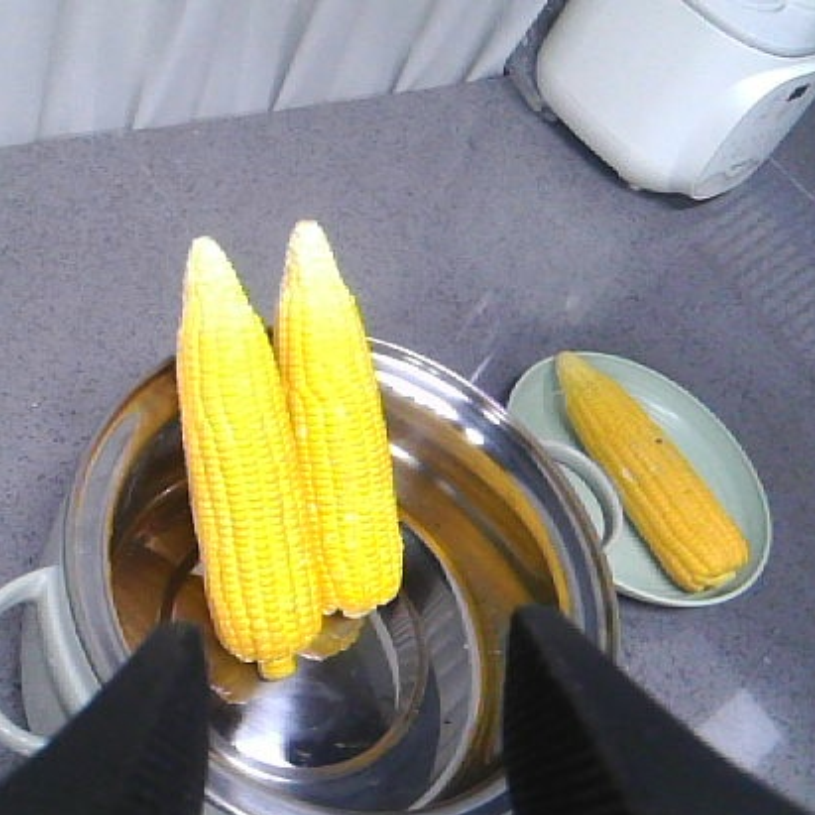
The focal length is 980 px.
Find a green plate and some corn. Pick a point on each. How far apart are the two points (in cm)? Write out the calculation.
Green plate: pixel (691, 425), depth ~ 71.6 cm
Corn: pixel (697, 540), depth ~ 61.0 cm
Difference in the image plane ~ 7.9 cm
Depth difference = 71.6 - 61.0 = 10.6 cm
Distance = sqrt(difference in the image plane**2 + depth difference**2) = sqrt(7.9**2 + 10.6**2) = 13.2 cm
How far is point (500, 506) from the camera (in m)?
0.48
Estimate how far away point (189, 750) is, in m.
0.11
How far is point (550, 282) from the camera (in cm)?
80.5
